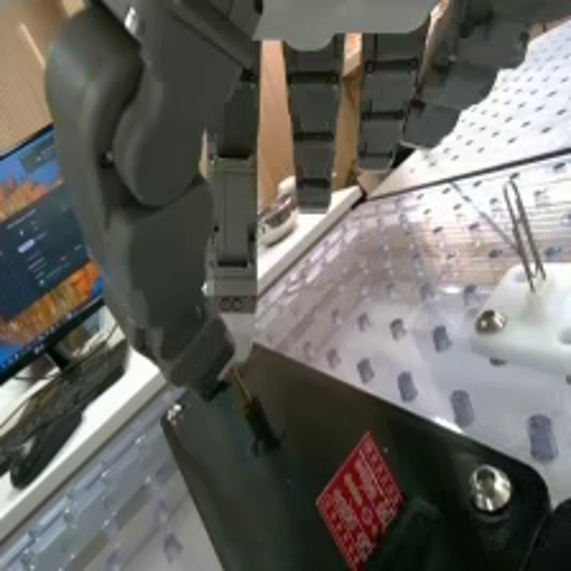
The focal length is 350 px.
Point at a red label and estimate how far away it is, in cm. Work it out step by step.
Pixel: (360, 500)
Edge pixels: (333, 482), (389, 521)
Span in pixels = sqrt((389 - 333)^2 + (521 - 482)^2) = 68 px
True span ≈ 1.8 cm
Depth = focal length * true span / span in pixels = 350 * 1.8 / 68 = 9.3 cm
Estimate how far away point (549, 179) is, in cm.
19.8
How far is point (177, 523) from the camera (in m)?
0.156
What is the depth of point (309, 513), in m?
0.109
